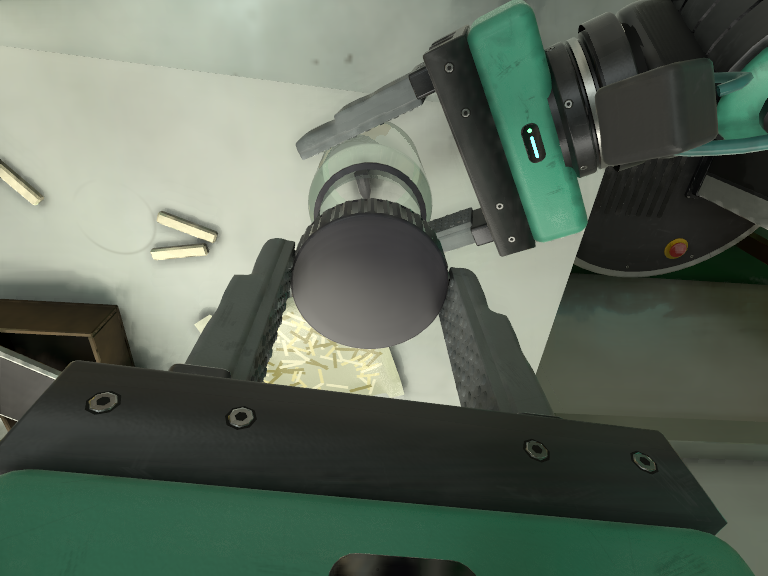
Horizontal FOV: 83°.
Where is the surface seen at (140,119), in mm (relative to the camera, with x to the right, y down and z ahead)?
(-161, -111, 285)

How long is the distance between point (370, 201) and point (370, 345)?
56 millimetres

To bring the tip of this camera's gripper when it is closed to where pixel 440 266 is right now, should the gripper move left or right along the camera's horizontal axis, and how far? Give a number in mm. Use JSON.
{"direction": "right", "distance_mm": 25}

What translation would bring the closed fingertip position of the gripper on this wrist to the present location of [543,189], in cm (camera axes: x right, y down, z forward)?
(8.4, -4.4, 4.8)

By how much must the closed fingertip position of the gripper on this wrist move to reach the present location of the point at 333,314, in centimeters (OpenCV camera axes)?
(-1.4, 1.4, -0.3)

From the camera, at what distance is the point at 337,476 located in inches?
2.50

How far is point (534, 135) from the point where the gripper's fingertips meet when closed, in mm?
105

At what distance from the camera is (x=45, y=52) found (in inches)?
10.41

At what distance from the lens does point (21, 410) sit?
0.352 m

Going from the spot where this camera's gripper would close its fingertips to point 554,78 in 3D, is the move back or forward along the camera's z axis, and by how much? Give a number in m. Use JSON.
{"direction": "forward", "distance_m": 0.022}

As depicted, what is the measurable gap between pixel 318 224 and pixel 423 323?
0.054 metres

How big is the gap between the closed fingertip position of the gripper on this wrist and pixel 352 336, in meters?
0.024

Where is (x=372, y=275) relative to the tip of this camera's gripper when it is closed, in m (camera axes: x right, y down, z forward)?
(0.001, 0.000, -0.011)

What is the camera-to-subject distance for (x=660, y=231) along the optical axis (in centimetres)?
89.1

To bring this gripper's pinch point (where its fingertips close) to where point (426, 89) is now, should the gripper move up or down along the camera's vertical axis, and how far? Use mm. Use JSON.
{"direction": "up", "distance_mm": 91}

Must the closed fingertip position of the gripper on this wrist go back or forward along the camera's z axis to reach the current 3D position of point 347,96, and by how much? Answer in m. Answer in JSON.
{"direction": "forward", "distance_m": 0.116}

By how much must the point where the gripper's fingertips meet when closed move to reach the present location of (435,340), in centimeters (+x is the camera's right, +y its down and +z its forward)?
(5.1, 5.1, 21.9)

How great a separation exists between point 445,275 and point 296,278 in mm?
53

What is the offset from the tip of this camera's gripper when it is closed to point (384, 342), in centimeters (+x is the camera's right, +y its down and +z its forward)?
(0.6, 2.6, 0.5)

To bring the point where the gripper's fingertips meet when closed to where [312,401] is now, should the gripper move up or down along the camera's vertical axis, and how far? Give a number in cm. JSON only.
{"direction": "down", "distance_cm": 2.4}
